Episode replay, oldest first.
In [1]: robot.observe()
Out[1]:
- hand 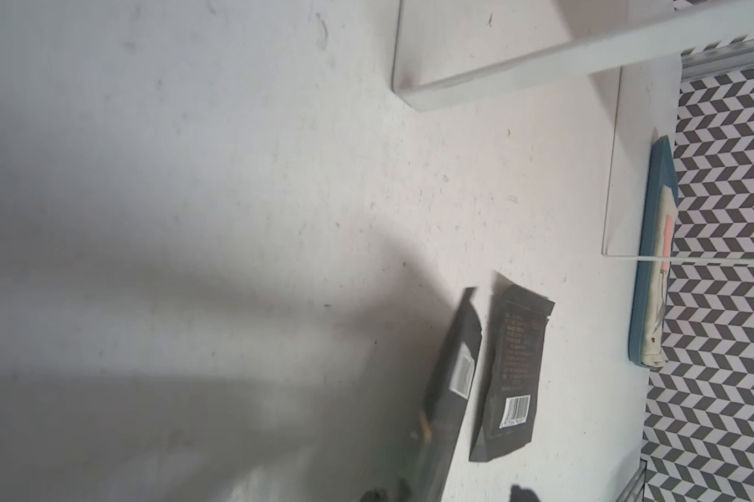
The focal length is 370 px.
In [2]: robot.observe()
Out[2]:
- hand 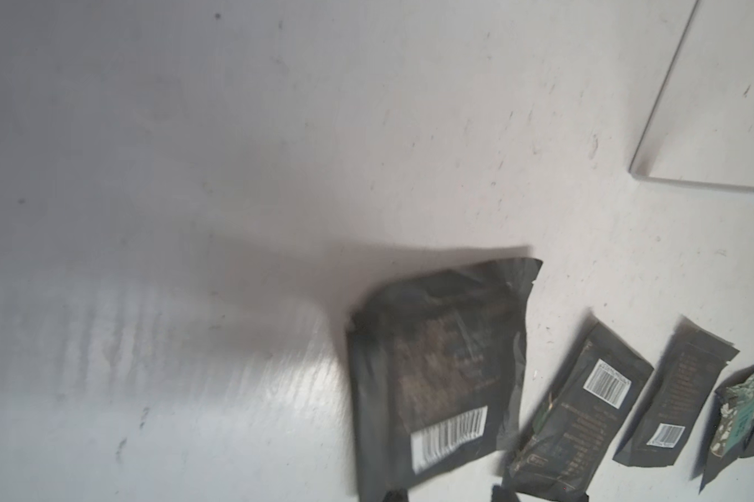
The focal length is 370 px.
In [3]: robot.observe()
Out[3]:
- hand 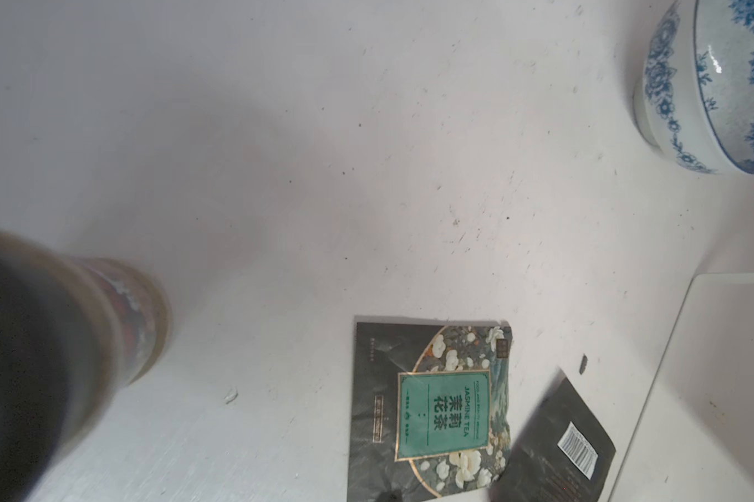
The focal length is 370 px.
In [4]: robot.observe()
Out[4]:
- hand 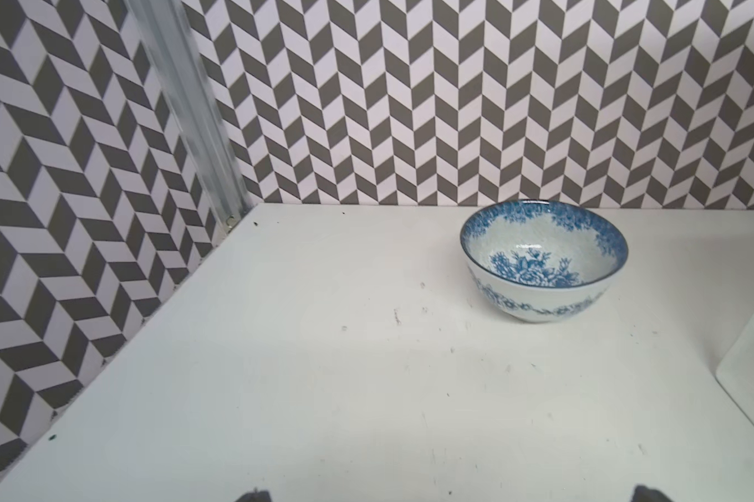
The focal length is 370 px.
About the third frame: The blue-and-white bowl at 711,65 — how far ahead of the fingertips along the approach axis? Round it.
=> 23 cm.
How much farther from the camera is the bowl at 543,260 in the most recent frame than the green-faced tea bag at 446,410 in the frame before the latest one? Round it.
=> 13 cm.
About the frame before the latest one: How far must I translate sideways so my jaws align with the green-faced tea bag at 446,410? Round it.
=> Right 1 cm.
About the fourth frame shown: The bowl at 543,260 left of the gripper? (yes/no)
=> No.
